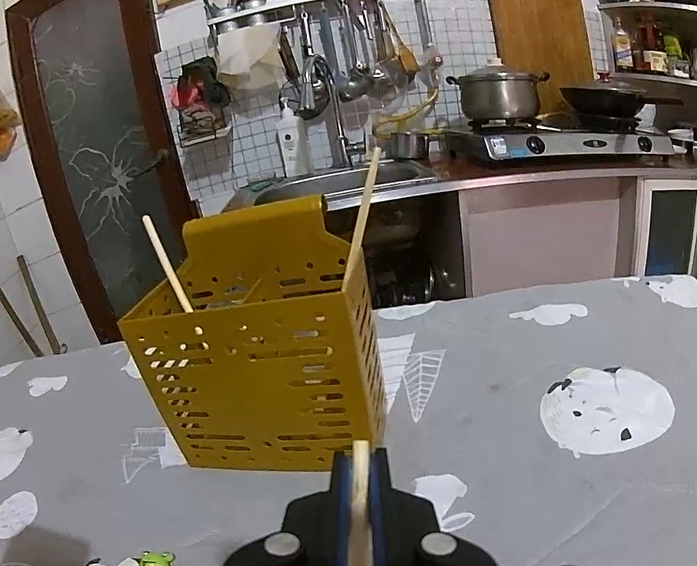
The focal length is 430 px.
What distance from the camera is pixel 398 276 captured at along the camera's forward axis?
1324mm

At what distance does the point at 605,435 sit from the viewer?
0.790 ft

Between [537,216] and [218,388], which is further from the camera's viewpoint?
[537,216]

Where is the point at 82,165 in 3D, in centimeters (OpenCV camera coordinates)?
(-103.7, -50.4, 141.2)

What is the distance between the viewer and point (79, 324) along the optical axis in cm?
163.8

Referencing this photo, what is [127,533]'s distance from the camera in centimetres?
23.4

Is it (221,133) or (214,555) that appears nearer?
(214,555)

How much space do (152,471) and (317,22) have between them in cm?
142.4

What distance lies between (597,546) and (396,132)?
1415 mm

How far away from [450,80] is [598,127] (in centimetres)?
49.3

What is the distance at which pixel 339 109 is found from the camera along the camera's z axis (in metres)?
1.39

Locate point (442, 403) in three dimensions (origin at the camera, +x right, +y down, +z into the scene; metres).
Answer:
(0.071, 0.089, 0.307)

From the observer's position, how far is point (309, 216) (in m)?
0.28

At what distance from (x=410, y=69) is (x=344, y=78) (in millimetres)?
227

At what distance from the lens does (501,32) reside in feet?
4.39

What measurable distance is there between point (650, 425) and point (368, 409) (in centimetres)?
20.5

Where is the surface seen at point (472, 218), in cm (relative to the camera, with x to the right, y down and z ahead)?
(31.6, -17.3, 106.6)

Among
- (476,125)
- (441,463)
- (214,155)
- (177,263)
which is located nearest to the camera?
(441,463)

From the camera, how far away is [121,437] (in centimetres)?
33.1

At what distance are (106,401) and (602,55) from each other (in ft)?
6.51

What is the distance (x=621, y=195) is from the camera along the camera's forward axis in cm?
110.2

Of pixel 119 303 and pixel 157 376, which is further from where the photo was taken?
pixel 119 303

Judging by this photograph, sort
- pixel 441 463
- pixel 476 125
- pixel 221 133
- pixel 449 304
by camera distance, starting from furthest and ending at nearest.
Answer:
1. pixel 221 133
2. pixel 476 125
3. pixel 449 304
4. pixel 441 463
